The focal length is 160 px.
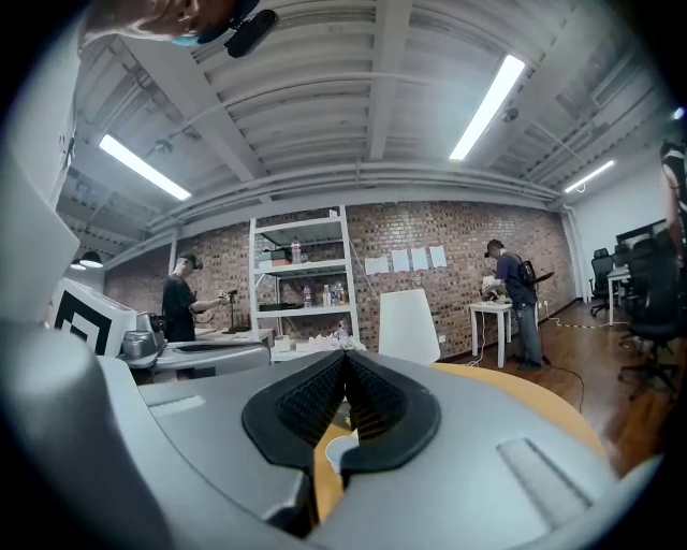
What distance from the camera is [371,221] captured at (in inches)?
83.26

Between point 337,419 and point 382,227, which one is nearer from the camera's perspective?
point 337,419

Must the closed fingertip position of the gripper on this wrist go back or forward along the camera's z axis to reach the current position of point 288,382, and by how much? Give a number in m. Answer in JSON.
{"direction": "back", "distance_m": 0.038}

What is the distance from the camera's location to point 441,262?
2.001 m

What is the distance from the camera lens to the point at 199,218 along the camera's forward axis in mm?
2190

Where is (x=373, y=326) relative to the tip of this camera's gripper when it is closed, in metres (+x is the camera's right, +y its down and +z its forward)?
(0.333, 0.638, 1.812)

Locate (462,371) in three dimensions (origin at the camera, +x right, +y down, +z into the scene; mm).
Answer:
(480, 420, 522)

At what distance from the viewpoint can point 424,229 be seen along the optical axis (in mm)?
2080

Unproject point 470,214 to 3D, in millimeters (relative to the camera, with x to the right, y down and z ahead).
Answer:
(1964, -885, 2114)

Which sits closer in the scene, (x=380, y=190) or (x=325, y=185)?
(x=325, y=185)

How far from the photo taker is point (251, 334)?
160.1 centimetres

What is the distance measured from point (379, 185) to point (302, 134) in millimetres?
1248

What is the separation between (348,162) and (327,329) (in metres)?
2.278

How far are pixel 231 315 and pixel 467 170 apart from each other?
3786 mm

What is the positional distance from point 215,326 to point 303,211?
6.977 ft

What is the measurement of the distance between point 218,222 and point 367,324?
108.91 inches

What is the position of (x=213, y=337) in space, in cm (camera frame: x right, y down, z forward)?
(-149.0, 75.6, 142.1)

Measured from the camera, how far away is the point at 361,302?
1.968 meters

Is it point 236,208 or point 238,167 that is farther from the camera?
point 236,208

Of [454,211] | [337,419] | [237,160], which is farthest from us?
[454,211]

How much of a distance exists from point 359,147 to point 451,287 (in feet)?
7.294

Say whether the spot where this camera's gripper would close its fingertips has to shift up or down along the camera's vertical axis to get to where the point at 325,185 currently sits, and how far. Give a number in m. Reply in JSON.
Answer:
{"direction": "up", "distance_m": 1.142}

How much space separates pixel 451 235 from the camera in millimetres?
2060

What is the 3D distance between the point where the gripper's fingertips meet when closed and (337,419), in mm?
435

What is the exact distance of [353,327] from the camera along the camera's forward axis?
1324 mm

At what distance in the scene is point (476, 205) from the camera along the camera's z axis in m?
2.139

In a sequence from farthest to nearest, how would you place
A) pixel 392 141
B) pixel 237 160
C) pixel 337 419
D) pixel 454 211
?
pixel 454 211 > pixel 392 141 > pixel 237 160 > pixel 337 419
